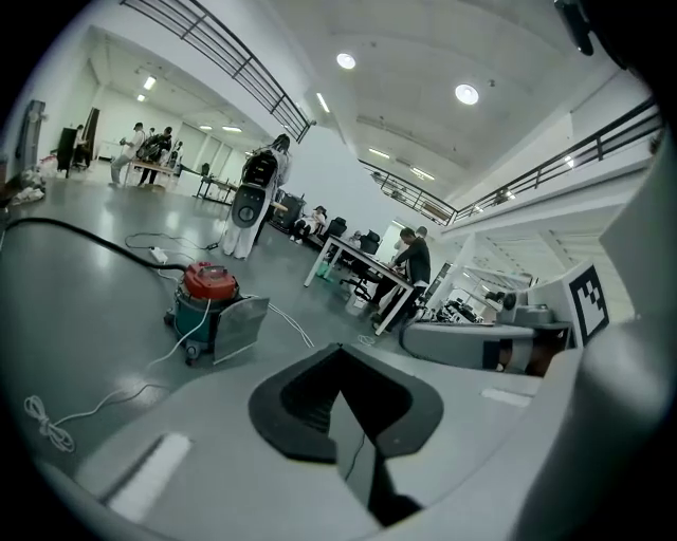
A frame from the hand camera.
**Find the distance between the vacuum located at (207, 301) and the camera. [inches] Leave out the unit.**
22.1

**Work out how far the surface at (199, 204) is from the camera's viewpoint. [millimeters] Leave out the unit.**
2693

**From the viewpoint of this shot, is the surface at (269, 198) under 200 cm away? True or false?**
True.

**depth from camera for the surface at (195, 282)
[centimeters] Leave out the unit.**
54.3

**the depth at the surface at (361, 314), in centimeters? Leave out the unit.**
217.5

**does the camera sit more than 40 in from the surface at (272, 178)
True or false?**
True.

